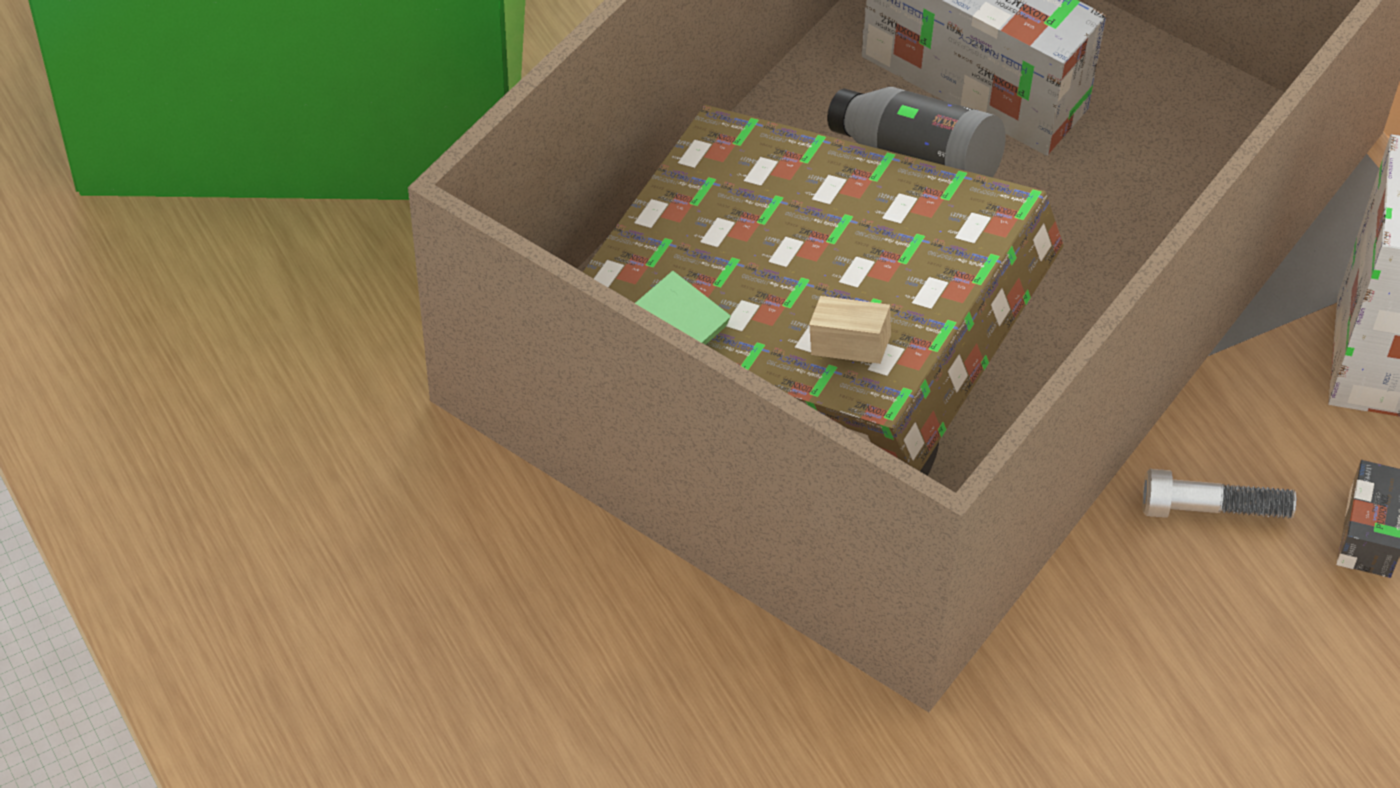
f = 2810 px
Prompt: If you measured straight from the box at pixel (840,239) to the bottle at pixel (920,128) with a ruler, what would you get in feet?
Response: ~0.3 ft

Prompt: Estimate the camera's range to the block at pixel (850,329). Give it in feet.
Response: ~5.6 ft

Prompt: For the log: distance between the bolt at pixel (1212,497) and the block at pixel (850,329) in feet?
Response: ~1.0 ft

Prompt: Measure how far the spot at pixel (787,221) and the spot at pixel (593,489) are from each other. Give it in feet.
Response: ~0.7 ft

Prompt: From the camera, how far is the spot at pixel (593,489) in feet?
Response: ~6.0 ft

